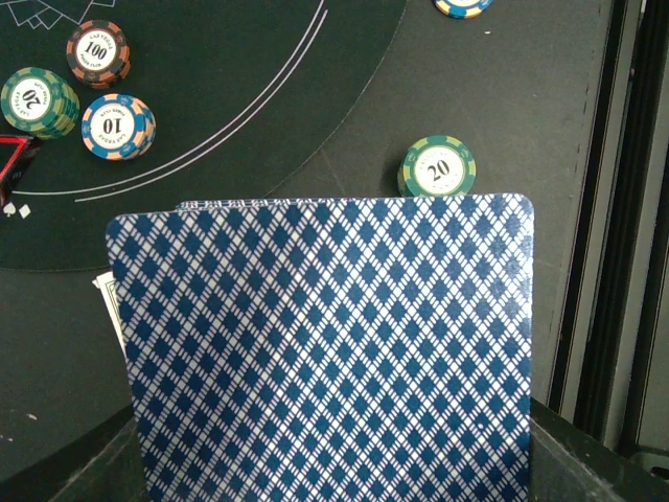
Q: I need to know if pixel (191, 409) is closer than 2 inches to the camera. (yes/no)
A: no
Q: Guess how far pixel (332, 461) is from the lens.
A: 2.6 inches
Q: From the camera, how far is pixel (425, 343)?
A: 2.5 inches
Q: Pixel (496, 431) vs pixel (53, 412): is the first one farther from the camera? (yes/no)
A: no
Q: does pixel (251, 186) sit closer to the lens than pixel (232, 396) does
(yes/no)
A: no
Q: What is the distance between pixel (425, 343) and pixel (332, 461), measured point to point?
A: 1.0 inches
